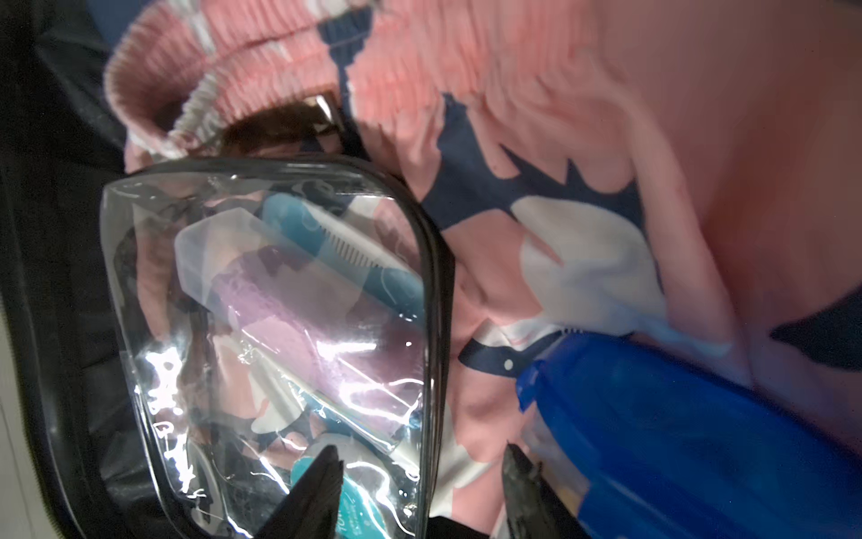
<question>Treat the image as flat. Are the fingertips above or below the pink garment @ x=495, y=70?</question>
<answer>below</answer>
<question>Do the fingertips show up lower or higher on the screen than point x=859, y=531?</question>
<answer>higher</answer>
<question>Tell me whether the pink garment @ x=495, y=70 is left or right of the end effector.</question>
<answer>right</answer>
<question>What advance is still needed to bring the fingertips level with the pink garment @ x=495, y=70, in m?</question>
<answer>about 0.030 m</answer>
